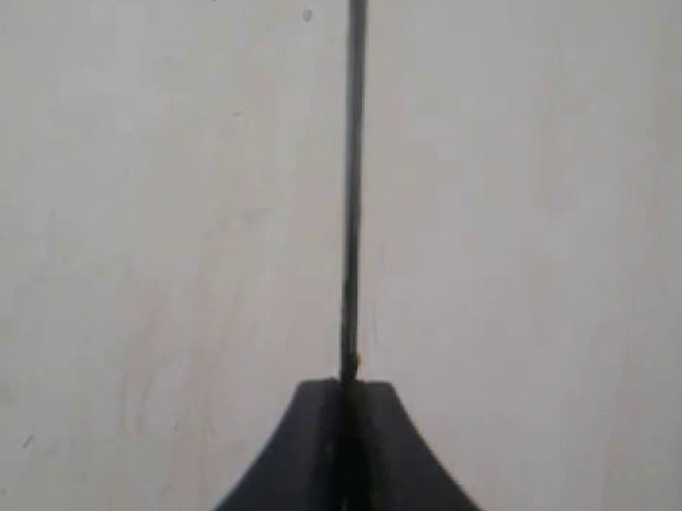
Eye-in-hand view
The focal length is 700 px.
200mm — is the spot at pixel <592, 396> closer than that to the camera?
no
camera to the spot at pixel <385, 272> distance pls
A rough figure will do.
254mm
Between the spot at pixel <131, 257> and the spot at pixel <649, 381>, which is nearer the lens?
the spot at pixel <131, 257>
